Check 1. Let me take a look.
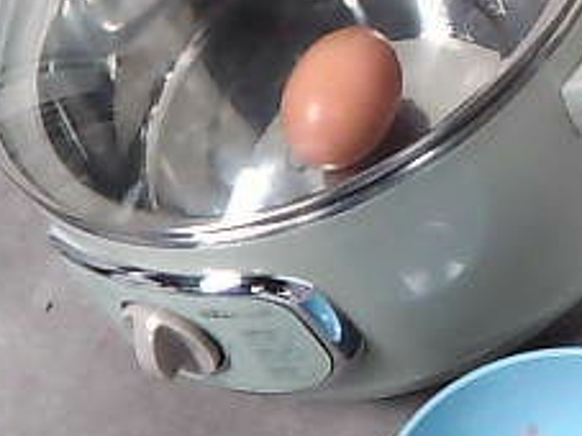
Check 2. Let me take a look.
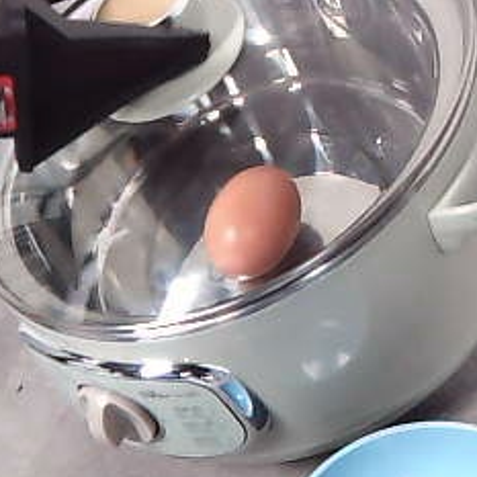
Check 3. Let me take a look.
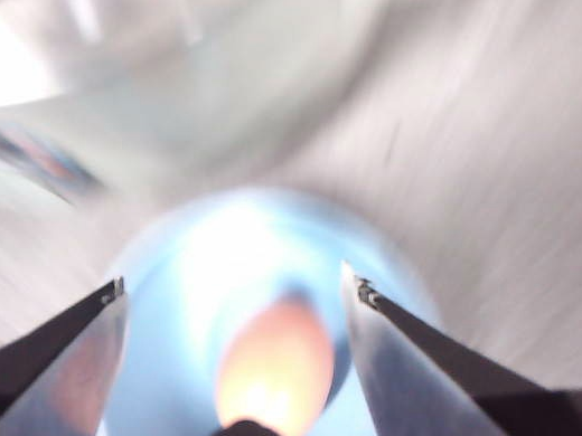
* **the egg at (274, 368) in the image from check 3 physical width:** 3.9 centimeters
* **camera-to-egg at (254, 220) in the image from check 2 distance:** 41.8 centimeters
